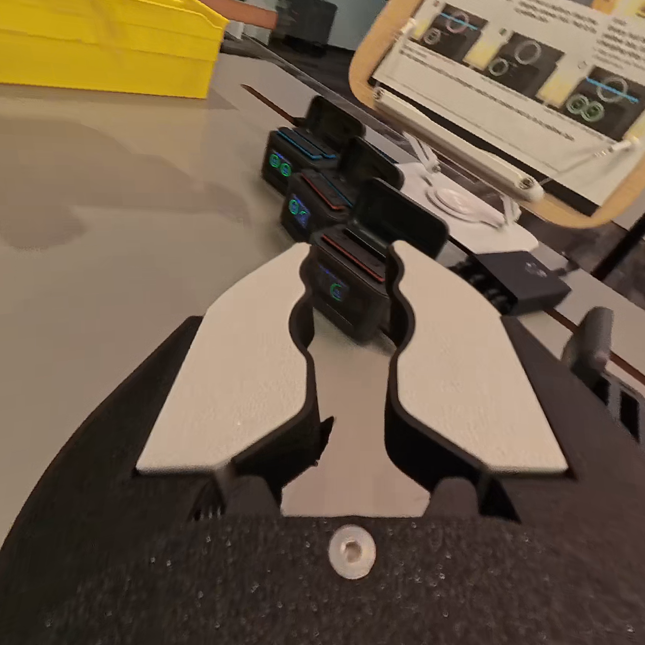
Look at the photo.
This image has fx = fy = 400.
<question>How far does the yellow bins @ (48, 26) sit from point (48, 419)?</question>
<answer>15.6 in</answer>
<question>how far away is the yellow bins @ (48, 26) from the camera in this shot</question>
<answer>14.5 in</answer>
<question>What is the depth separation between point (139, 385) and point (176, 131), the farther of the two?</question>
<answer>13.7 in</answer>
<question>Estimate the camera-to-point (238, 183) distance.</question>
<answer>15.5 in</answer>
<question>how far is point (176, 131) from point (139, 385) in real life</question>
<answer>17.1 in</answer>
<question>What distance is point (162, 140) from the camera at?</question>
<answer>16.0 in</answer>
